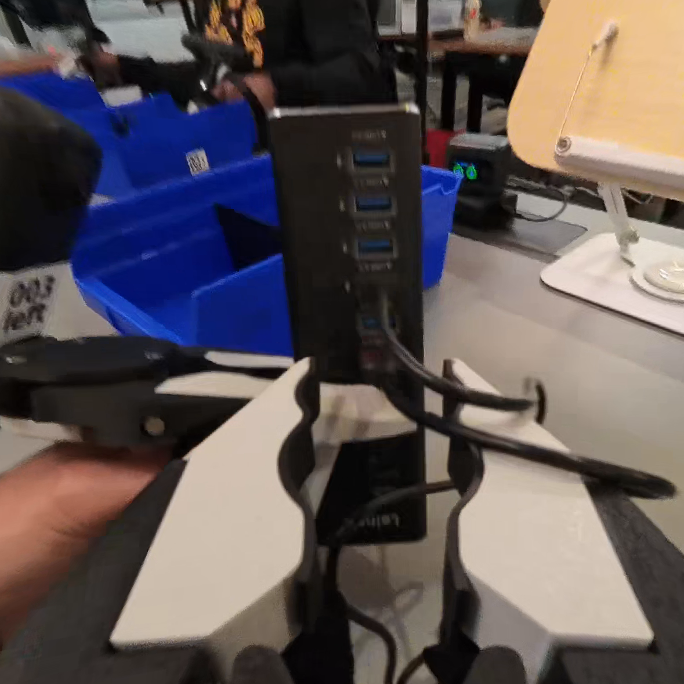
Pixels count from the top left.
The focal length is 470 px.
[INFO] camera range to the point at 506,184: 65 cm.
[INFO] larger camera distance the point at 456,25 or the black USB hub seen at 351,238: The point at 456,25.
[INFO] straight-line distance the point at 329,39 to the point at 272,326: 104 cm.
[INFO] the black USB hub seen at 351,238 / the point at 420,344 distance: 5 cm.
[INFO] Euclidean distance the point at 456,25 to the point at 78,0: 232 cm.
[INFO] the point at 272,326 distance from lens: 36 cm.
